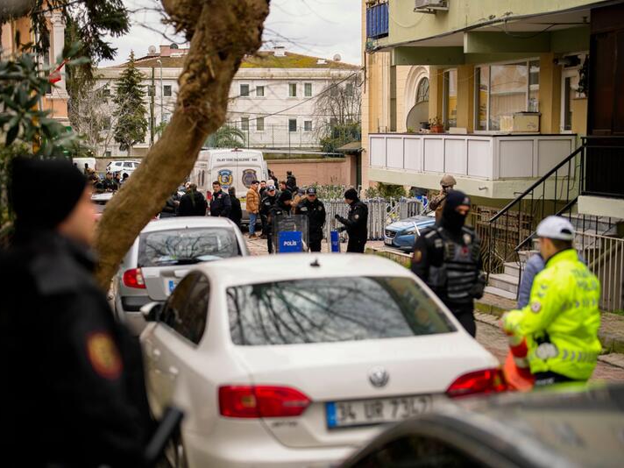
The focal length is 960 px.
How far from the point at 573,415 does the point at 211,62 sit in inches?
252

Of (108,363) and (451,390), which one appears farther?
(451,390)

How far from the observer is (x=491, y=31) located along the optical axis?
20.3 meters

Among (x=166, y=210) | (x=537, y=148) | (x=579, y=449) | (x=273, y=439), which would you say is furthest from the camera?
(x=166, y=210)

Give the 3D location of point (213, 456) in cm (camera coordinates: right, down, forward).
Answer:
(-56, 126, 545)

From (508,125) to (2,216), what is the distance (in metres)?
15.6

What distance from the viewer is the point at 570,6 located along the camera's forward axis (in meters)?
16.4

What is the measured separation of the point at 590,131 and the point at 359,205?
4.01 metres

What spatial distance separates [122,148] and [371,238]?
49376 millimetres

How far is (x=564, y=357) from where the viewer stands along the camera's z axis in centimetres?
596

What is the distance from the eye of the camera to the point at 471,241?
828 cm

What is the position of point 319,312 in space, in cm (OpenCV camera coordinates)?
(5, 48, 594)

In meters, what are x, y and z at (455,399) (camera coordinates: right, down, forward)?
(0.81, 0.94, 5.52)

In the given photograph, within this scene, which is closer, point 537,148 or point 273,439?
point 273,439

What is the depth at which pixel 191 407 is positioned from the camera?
5.76m

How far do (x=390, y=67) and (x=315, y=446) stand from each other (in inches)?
1220

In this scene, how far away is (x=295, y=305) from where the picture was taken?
5.97 metres

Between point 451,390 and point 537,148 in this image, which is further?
point 537,148

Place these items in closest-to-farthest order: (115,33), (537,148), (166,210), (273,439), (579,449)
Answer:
(579,449)
(273,439)
(115,33)
(537,148)
(166,210)

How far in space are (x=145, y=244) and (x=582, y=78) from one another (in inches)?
424

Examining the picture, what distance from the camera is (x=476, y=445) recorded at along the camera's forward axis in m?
2.66

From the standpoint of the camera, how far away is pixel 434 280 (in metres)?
8.22

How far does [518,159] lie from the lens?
65.5 feet
